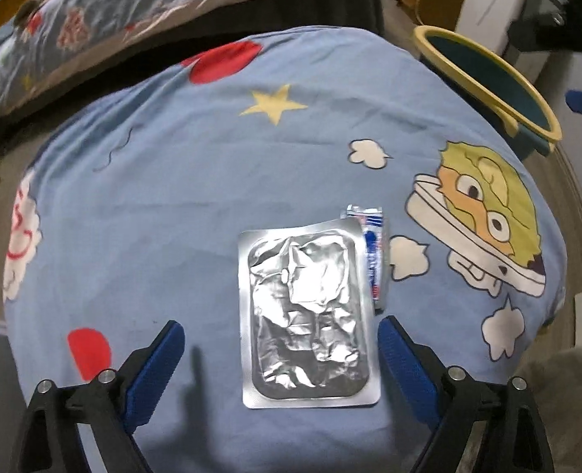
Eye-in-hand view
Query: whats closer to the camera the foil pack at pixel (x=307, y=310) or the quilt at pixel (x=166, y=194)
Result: foil pack
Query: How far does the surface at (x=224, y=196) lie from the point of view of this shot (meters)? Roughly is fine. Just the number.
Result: 0.16
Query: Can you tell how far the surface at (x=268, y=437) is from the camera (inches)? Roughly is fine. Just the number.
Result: 4
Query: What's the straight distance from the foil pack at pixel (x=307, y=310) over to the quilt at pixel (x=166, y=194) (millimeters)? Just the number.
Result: 123
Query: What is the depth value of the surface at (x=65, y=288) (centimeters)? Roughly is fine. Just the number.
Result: 13
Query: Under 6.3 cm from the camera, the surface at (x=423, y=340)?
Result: no
